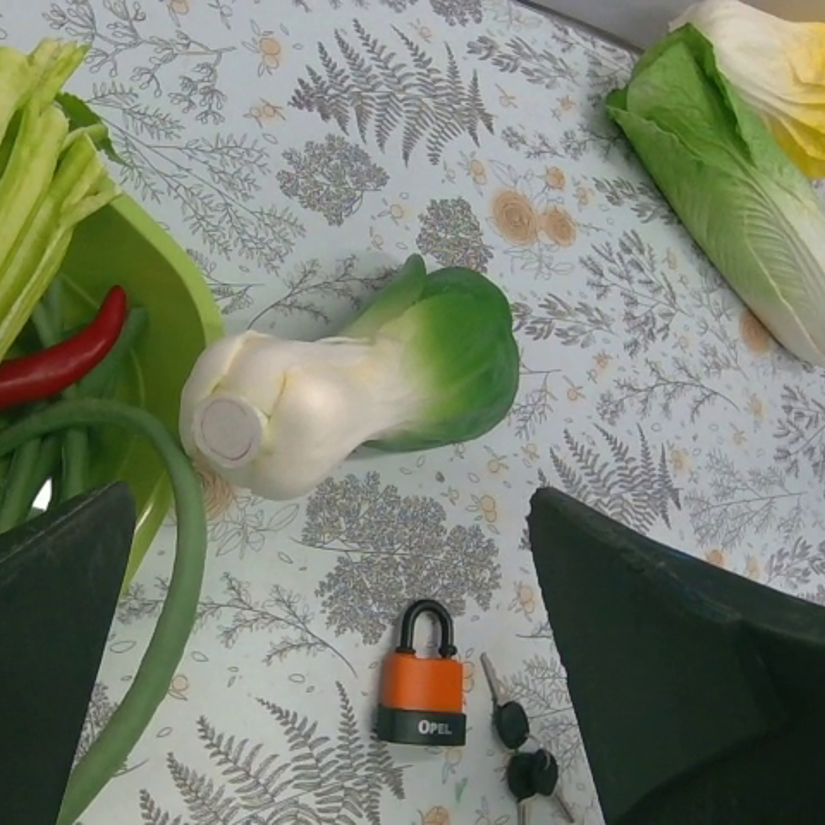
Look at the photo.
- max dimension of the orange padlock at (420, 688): 0.071 meters
